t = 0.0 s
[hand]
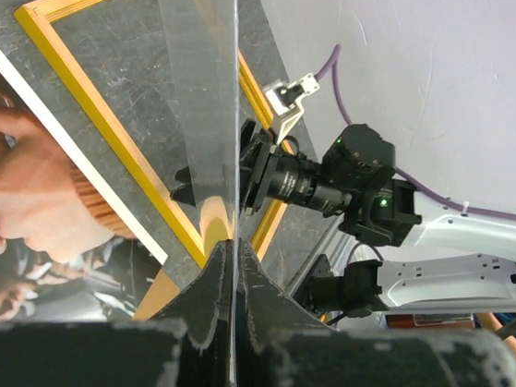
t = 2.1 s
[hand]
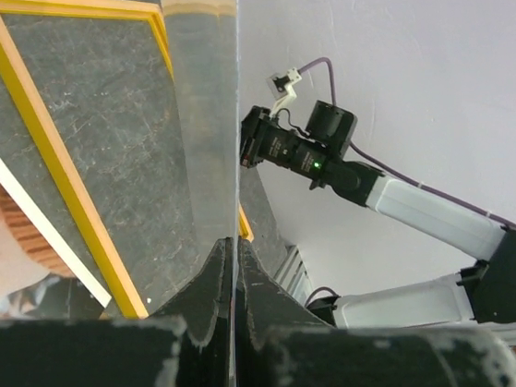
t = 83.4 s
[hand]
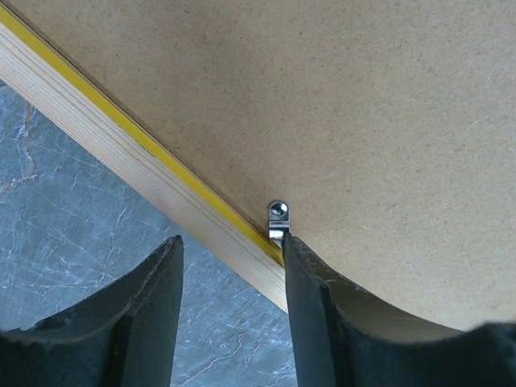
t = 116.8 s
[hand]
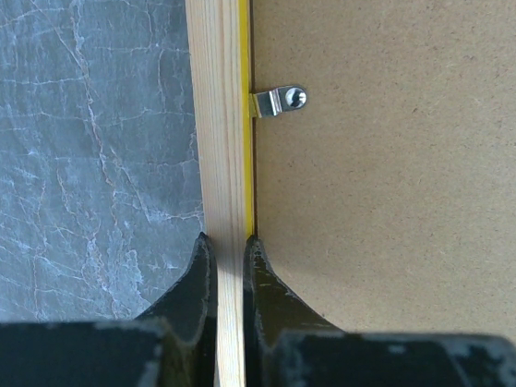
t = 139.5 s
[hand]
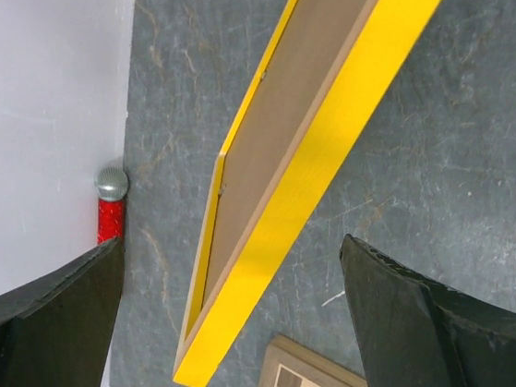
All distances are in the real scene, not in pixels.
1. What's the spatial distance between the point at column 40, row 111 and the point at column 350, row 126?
19.9 inches
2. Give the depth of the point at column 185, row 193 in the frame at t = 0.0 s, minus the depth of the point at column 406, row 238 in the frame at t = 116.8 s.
12.5 inches
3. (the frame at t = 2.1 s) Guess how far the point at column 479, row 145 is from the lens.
31.3 inches
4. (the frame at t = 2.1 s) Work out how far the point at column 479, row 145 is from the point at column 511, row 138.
2.1 inches
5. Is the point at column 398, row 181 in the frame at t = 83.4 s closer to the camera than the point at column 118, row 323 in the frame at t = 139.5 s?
yes
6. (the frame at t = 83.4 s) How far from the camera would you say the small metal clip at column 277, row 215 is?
6.2 inches
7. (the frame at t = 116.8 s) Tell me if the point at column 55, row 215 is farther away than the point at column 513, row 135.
yes
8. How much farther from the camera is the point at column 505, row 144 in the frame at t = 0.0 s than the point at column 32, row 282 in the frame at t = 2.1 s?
17.9 inches
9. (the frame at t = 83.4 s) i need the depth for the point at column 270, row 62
5.2 inches
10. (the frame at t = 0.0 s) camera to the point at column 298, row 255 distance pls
30.1 inches
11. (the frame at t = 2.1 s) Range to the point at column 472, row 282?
21.8 inches
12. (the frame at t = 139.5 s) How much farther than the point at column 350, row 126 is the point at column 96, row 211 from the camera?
19.4 inches
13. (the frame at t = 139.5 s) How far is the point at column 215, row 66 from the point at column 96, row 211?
12.1 inches
